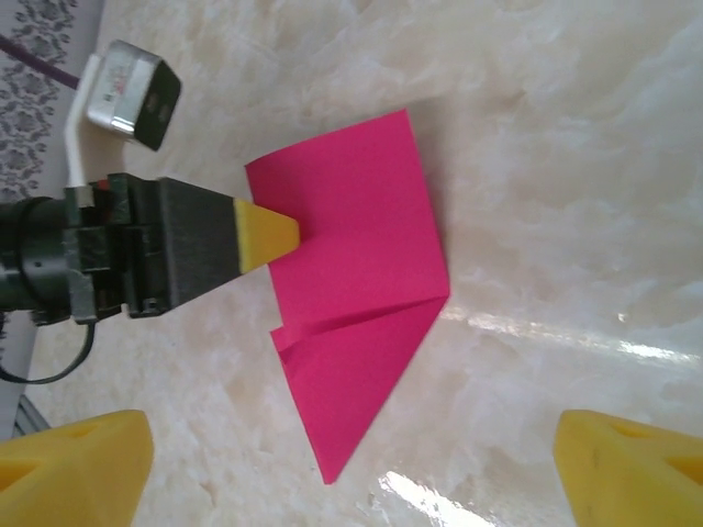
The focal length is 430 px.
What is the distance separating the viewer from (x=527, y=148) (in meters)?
0.205

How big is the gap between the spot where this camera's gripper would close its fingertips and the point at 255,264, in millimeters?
118

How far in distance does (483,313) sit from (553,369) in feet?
0.128

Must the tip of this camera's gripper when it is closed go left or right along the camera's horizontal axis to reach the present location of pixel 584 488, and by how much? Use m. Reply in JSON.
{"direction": "right", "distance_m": 0.045}

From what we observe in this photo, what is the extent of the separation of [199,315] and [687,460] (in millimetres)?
350

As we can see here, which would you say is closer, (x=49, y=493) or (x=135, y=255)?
(x=49, y=493)

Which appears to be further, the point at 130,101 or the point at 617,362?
the point at 130,101

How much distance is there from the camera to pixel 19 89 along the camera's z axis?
63.1 centimetres

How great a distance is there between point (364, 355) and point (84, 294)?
5.37 inches

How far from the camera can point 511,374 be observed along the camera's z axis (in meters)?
0.193

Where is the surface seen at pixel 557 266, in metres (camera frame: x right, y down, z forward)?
(0.090, -0.001, 0.188)

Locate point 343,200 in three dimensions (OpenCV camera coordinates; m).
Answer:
(-0.005, -0.036, 0.233)

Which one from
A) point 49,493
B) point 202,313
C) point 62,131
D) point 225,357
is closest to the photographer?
point 49,493

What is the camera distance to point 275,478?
279 mm

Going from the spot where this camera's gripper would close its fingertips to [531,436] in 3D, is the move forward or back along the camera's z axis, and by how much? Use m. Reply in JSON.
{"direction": "forward", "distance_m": 0.091}

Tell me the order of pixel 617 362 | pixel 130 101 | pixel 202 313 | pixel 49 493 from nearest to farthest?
pixel 49 493
pixel 617 362
pixel 130 101
pixel 202 313

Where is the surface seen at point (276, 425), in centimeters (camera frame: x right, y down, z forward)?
(-5.0, 10.4, 28.5)

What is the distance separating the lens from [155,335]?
411 mm

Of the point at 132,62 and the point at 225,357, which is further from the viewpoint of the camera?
the point at 225,357

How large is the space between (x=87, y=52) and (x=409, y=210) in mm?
705

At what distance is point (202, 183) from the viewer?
0.397 m

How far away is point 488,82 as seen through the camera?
0.223 meters

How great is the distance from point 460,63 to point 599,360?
6.60 inches

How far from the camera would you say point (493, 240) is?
20.9 cm

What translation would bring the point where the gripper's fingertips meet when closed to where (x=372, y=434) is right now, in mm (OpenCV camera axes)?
(11, 56, 142)

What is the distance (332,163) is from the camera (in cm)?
23.3

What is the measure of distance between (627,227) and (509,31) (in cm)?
11.9
